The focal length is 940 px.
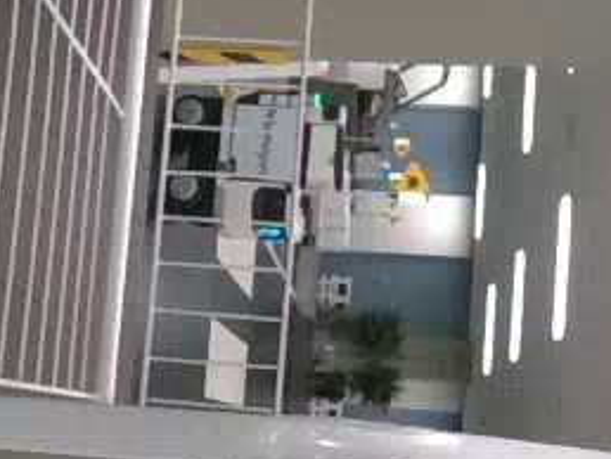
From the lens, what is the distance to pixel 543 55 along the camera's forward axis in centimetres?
232.5

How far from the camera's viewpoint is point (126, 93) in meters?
0.544

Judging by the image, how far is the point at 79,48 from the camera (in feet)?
1.484

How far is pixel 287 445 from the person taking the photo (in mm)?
248

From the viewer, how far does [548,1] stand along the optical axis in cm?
206.5

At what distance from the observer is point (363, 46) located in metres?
2.339

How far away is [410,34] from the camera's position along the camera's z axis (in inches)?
88.56

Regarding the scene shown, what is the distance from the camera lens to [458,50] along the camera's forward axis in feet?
7.615
